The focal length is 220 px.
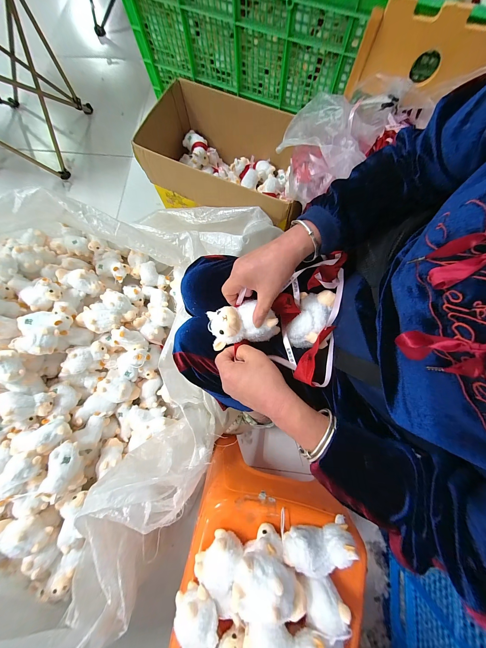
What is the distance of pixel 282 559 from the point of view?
0.372 metres

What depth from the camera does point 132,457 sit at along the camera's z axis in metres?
0.570

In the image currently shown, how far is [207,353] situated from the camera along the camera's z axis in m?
0.401

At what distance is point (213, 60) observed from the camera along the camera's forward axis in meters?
0.643

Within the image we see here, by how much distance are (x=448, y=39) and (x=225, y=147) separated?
64.3 cm

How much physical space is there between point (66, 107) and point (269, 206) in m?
1.062

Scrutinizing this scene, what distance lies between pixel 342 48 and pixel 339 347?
698mm

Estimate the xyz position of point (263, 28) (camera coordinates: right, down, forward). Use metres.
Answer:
(0.051, -0.716, 0.539)

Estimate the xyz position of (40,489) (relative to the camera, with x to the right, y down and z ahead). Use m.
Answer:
(-0.483, 0.396, 0.531)

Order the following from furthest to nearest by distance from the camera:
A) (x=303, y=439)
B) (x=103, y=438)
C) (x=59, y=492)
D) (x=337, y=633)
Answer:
1. (x=103, y=438)
2. (x=59, y=492)
3. (x=337, y=633)
4. (x=303, y=439)

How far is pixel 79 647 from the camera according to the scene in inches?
17.58

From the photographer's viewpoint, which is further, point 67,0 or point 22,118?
point 67,0

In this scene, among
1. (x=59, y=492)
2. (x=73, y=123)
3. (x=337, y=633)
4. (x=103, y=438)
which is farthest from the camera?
(x=73, y=123)

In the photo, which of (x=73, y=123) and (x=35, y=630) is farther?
(x=73, y=123)

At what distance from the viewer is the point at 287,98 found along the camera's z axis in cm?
64.7

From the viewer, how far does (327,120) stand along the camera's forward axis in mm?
485

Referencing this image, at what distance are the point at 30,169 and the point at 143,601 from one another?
167.5cm

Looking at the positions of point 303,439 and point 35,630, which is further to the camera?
point 35,630

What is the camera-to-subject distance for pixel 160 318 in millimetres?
765

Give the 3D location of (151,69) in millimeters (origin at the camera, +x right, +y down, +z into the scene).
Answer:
(-300, -832, 728)

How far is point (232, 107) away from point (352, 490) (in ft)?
3.268

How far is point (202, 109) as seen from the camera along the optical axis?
0.726m

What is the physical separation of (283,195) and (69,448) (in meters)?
1.017
